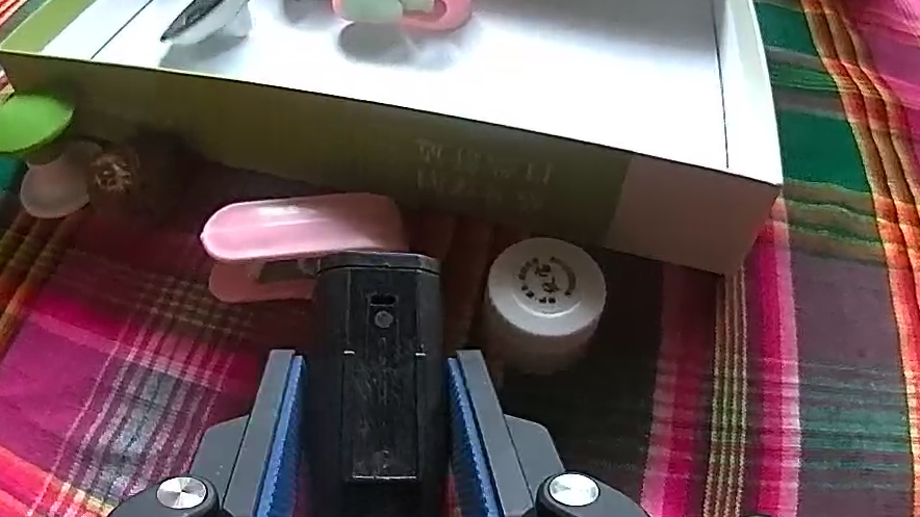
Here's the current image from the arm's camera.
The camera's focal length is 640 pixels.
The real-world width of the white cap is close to 2.6 cm.
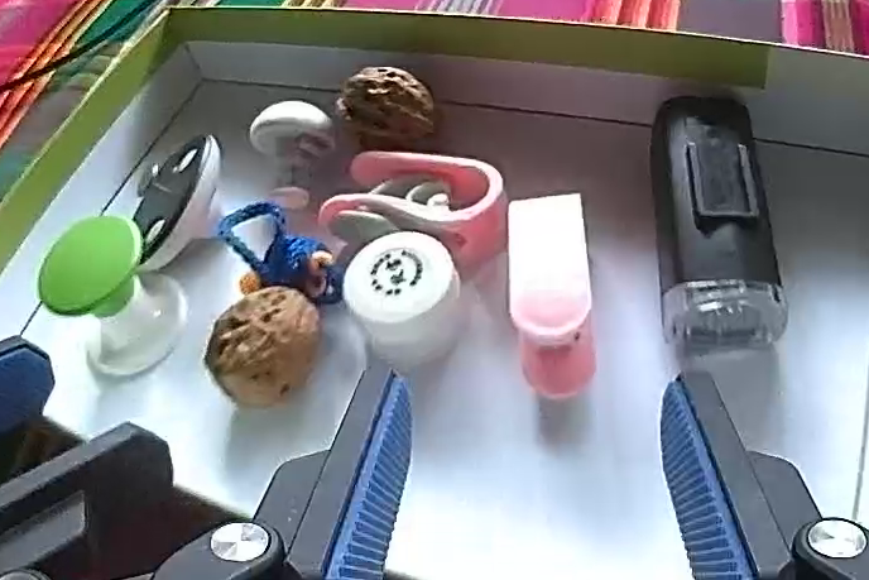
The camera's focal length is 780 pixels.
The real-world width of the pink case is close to 1.7 cm.
